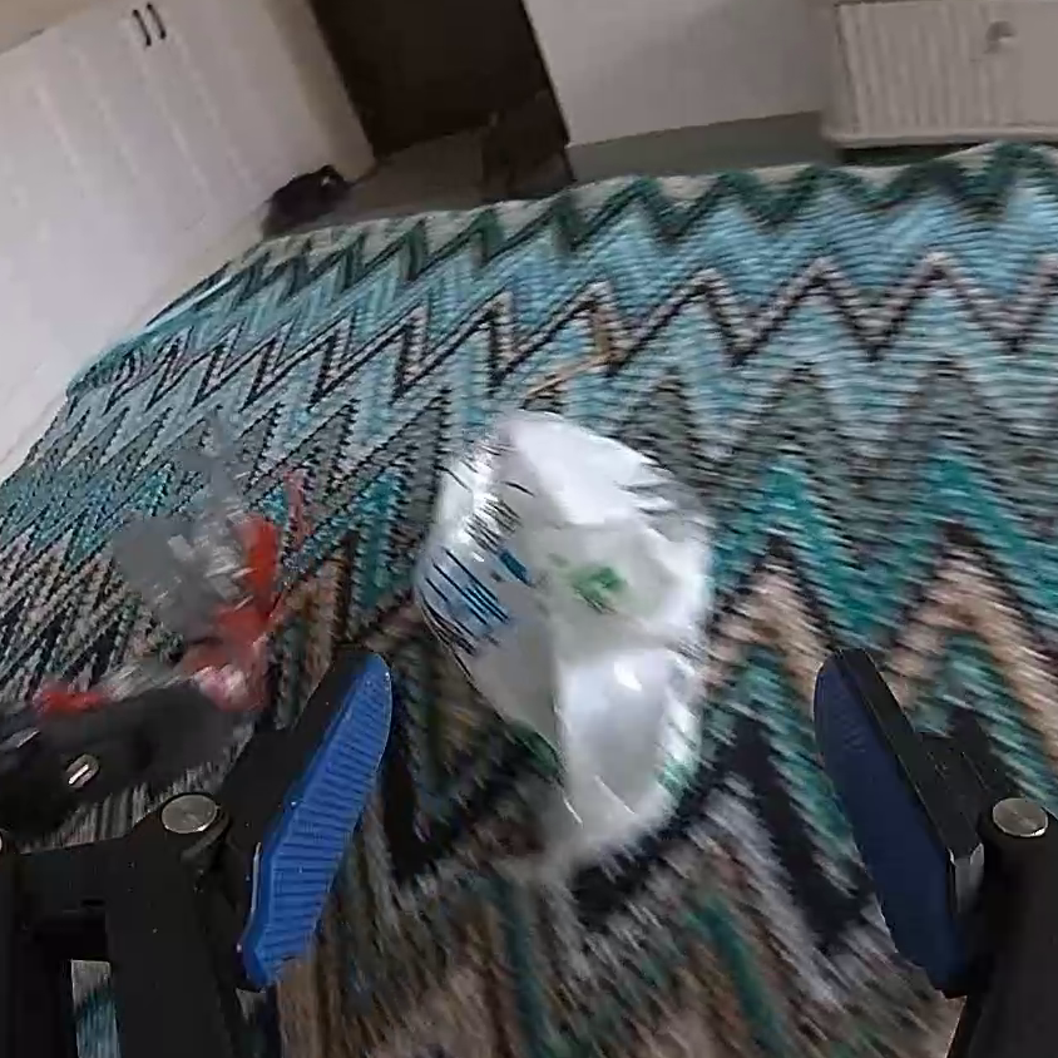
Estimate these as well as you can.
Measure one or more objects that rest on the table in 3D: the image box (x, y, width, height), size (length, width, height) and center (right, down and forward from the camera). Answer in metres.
white plastic bag: [416, 412, 294, 454], [0.078, 0.053, 0.046], [0.011, 0.020, 0.150] m

